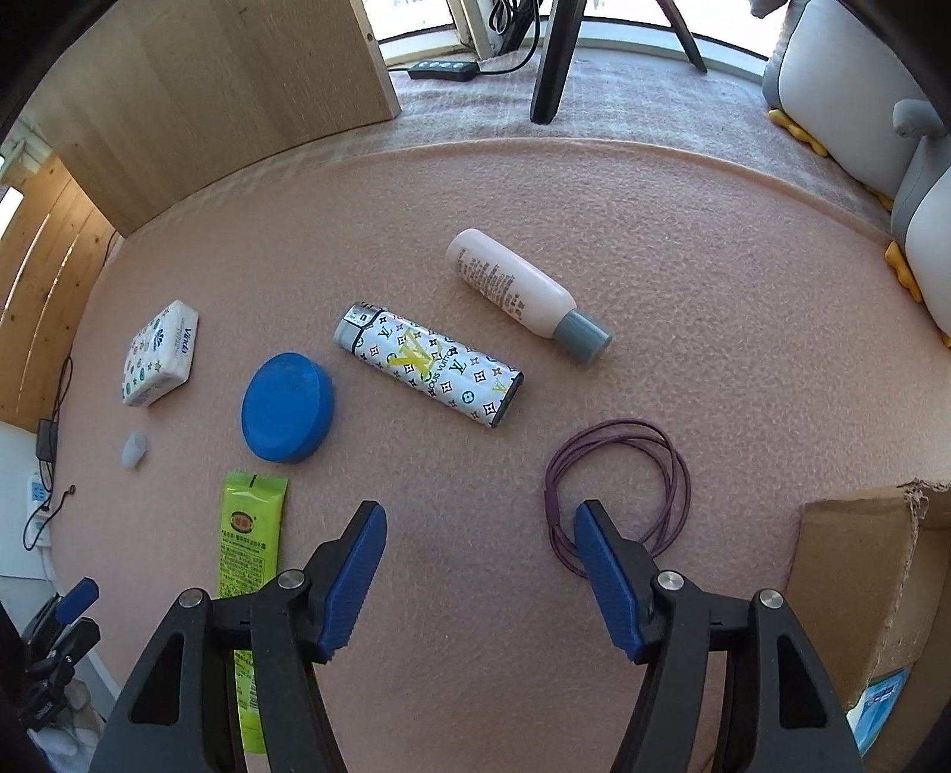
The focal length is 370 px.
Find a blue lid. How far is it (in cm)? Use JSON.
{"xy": [289, 398], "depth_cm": 14.5}
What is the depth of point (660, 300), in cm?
13.1
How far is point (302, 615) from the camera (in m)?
0.066
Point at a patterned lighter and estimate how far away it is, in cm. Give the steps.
Location: (460, 377)
Edge pixels: (412, 387), (439, 333)
Size in the image = √((439 - 412)² + (387 - 333)²) = 60 px
Physical size ≈ 2.3 cm
Distance from the camera = focal length × physical size / size in the image = 370 × 2.3 / 60 = 14.2 cm
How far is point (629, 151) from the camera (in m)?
0.151
